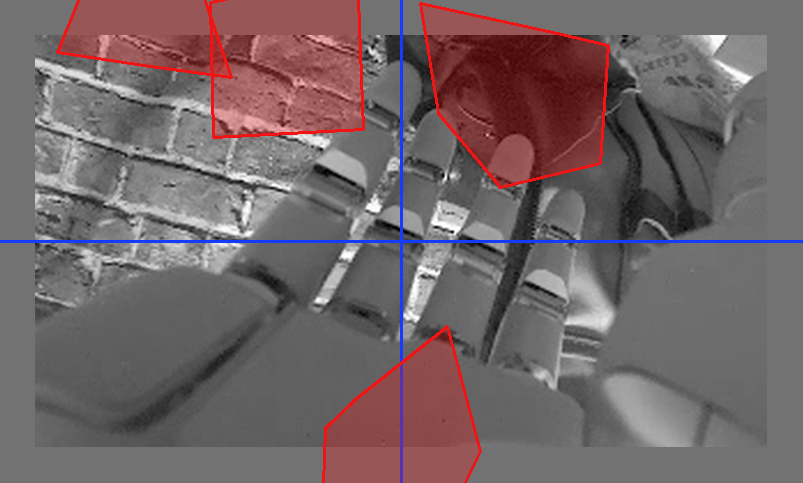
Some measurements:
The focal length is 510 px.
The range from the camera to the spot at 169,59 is 80.0 centimeters.
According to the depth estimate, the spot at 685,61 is 29.6 centimeters from the camera.
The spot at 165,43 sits 79.6 centimeters from the camera.
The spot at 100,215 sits 79.8 centimeters from the camera.
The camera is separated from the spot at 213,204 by 74.1 centimeters.
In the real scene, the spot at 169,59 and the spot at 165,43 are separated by 2.0 centimeters, point to point.
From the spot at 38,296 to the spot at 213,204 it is 27.1 centimeters.
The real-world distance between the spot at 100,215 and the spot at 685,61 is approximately 76.9 centimeters.
